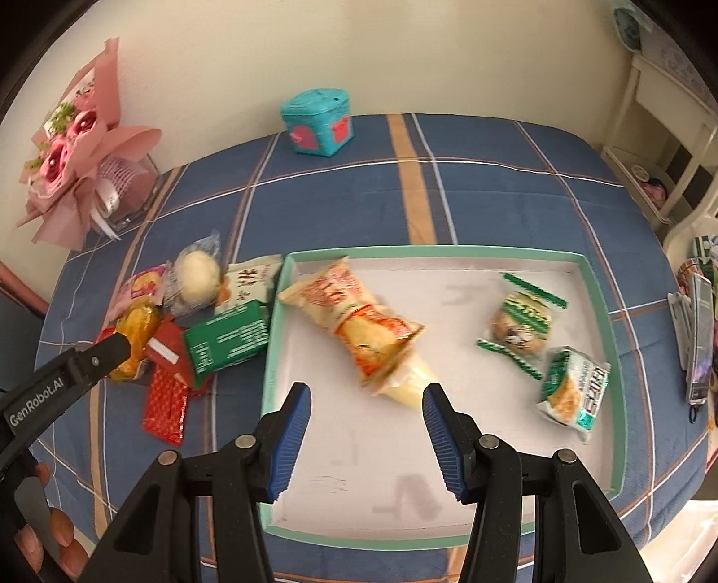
Prompt: Distance of the green-white packet near 575,388 from the lens?
Response: 0.158 m

Prompt: How much distance separates the camera from the green-wrapped cookie near 523,321?
Response: 0.193 m

Prompt: Could you work out the distance between the green-wrapped cookie near 523,321 and the orange-and-white packet near 355,314?
Response: 0.132 m

Prompt: Quick one: depth of point 326,390?
Response: 0.209 m

Prompt: what depth is point 439,493 at
Response: 0.168 m

Prompt: From this vantage point, how far off is the mint-rimmed white tray near 593,288?
Response: 0.194 m

Prompt: What distance separates the orange-and-white packet near 355,314 from the camera?
Response: 0.190 m

Prompt: Estimate the camera's range to point 205,341.
Response: 0.192 m

